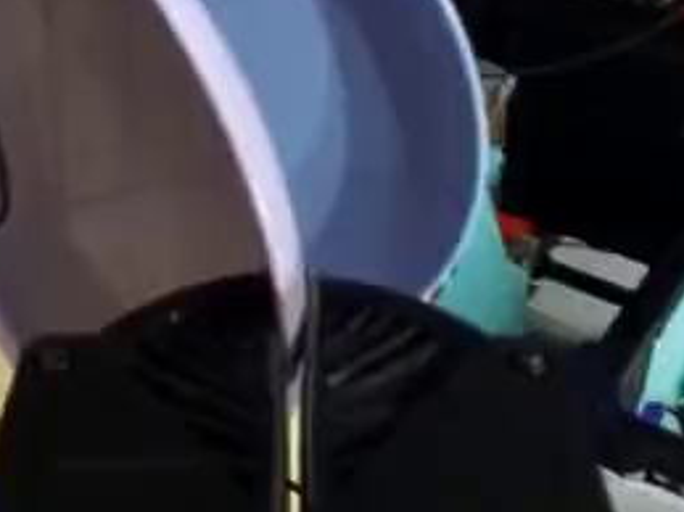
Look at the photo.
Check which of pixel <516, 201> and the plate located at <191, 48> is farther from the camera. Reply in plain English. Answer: Pixel <516, 201> sits farther back.
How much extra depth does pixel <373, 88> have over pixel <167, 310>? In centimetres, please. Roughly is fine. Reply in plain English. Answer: Just about 9 centimeters.
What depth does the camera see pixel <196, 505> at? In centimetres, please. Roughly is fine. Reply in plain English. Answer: Roughly 13 centimeters from the viewpoint.
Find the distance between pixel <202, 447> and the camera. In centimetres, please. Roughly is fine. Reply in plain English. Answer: Approximately 14 centimeters.
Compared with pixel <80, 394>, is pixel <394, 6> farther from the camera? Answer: yes
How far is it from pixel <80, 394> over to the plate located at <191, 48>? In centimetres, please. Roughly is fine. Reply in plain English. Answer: Best guess: 7 centimeters.
